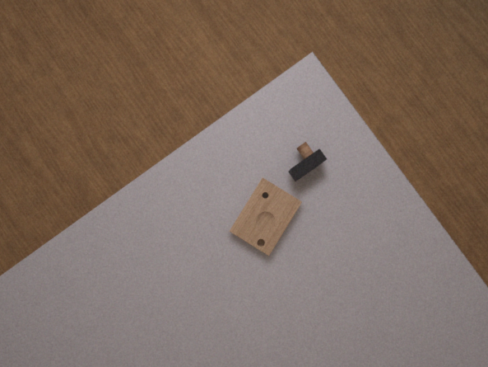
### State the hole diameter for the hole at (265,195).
0.01 m

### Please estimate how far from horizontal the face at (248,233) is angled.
0 degrees

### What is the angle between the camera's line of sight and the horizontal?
85 degrees

